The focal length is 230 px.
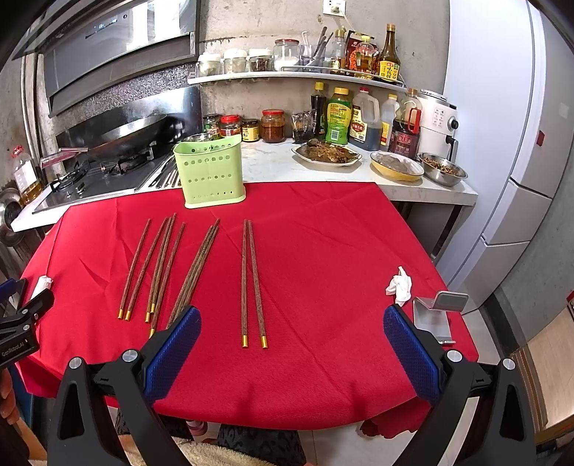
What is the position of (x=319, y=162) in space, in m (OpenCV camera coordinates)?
(0.094, -0.204, 0.629)

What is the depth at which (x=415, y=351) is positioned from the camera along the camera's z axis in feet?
0.228

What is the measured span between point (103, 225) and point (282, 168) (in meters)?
0.518

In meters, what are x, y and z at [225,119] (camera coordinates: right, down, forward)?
(-0.242, -0.449, 0.790)

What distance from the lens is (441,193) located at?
2.066ft

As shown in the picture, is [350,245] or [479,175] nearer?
[350,245]

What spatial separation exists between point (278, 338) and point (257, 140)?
2.635 ft

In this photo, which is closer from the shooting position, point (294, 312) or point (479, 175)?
point (294, 312)

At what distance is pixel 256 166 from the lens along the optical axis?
2.179 ft

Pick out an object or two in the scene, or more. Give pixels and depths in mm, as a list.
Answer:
- green holder [212,175]: 444 mm

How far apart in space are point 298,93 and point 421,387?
961 mm

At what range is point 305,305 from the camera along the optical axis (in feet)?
0.982

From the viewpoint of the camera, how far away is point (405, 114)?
66.3 cm

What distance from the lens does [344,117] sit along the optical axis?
80.0 cm

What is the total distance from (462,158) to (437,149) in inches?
5.18

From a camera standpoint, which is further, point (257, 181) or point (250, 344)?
point (257, 181)

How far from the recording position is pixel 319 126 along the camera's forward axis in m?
0.839

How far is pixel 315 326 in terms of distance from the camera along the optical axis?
27.3cm
